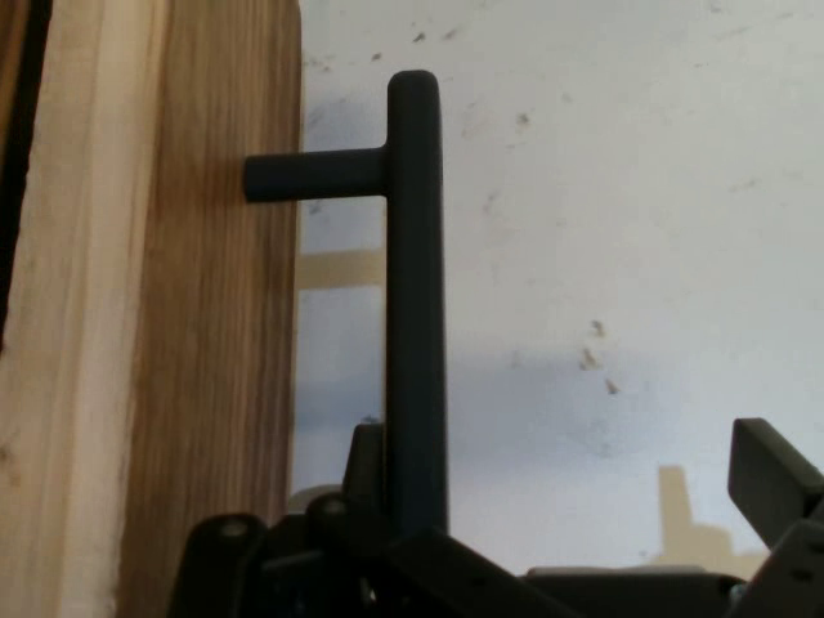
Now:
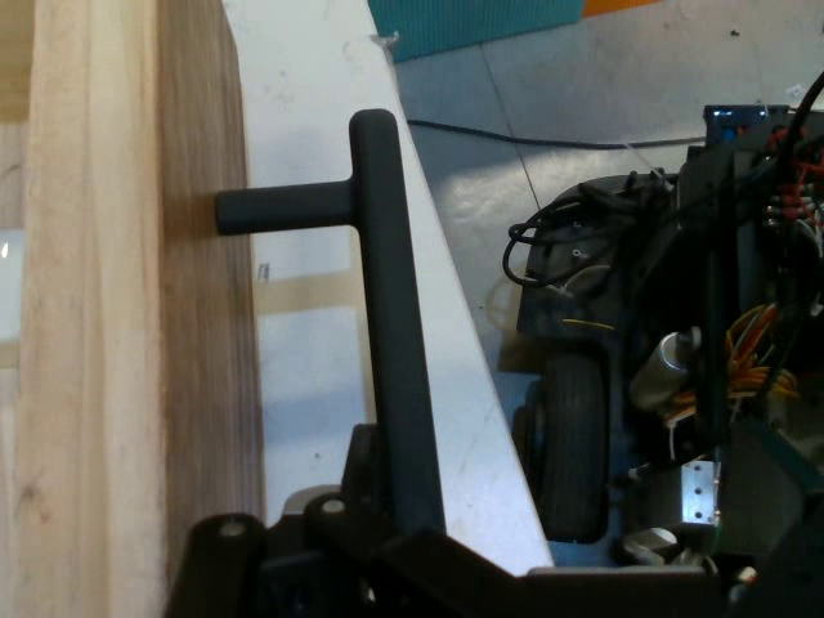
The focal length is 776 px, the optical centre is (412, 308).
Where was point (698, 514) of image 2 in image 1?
out of view
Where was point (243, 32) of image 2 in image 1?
out of view
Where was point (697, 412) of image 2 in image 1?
out of view
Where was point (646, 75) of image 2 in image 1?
out of view
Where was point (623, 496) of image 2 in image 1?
out of view
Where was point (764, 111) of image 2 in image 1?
out of view
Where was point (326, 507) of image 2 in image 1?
on the gripper
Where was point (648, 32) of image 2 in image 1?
out of view
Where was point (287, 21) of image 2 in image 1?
out of view
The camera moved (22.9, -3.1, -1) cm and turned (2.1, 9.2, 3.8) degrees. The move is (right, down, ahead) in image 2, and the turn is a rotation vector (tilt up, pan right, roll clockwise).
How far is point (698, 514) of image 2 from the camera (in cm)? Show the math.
Same point in image 1: out of view, so can't triangulate
Depth by eye ≈ 50.2 cm
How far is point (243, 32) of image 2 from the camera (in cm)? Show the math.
Same point in image 1: out of view, so can't triangulate
Depth by eye ≈ 32.7 cm
